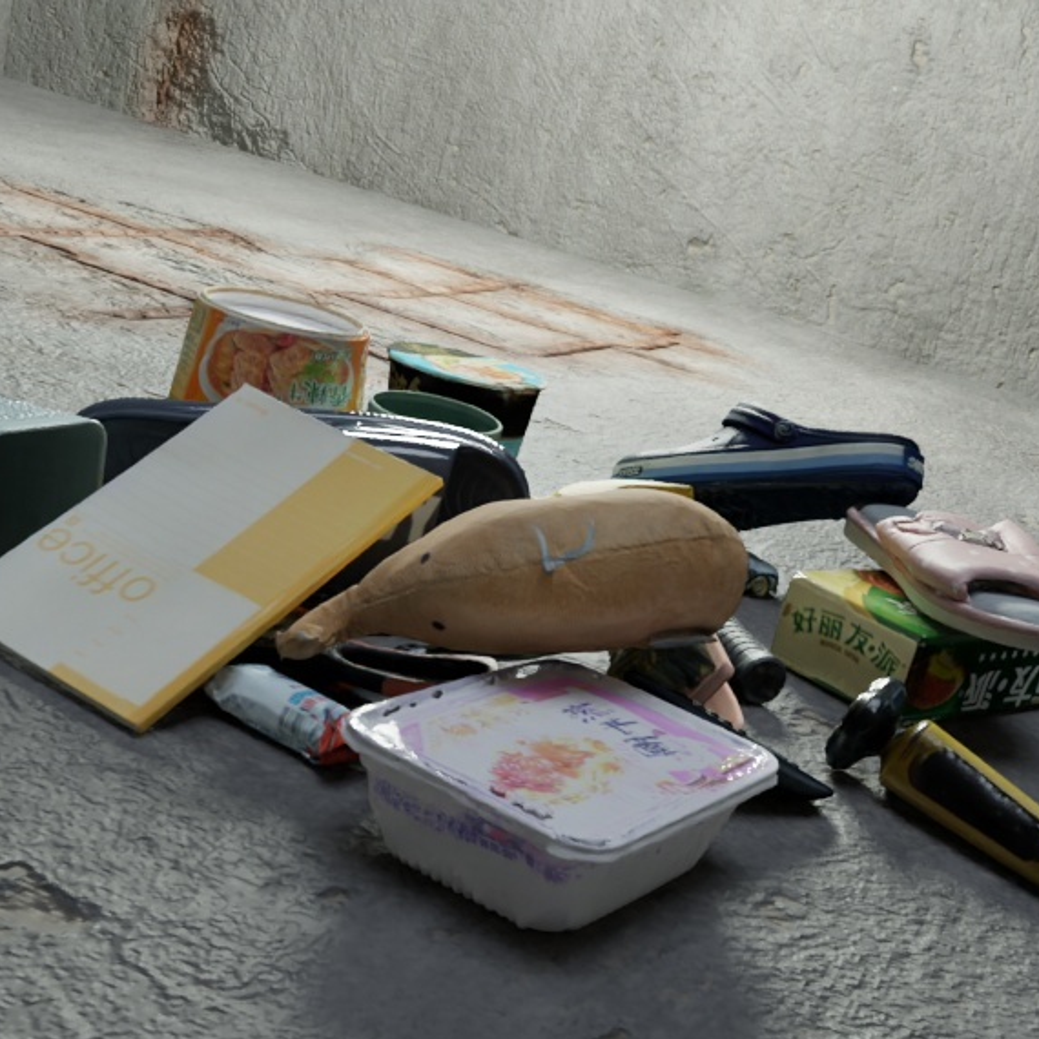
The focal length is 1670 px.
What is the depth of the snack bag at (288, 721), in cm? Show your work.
Edges: (212, 678), (353, 756)
Real size across the view ≈ 7.5 cm
Size in pixels = √((353 − 212)² + (756 − 678)²) = 161 px
Distance = focal length × real size / size in pixels = 1670 × 7.5 / 161 = 77.8 cm
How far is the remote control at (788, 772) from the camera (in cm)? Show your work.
Edges: (621, 676), (816, 804)
Real size across the view ≈ 11.8 cm
Size in pixels = √((816 − 621)² + (804 − 676)²) = 233 px
Distance = focal length × real size / size in pixels = 1670 × 11.8 / 233 = 84.6 cm
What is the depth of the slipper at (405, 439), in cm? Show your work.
Edges: (105, 467), (529, 496)
Real size across the view ≈ 23.7 cm
Size in pixels = √((529 − 105)² + (496 − 467)²) = 425 px
Distance = focal length × real size / size in pixels = 1670 × 23.7 / 425 = 93.1 cm
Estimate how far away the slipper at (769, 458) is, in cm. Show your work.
Edges: (649, 452), (909, 504)
Real size across the view ≈ 19.9 cm
Size in pixels = √((909 − 649)² + (504 − 452)²) = 265 px
Distance = focal length × real size / size in pixels = 1670 × 19.9 / 265 = 125.4 cm
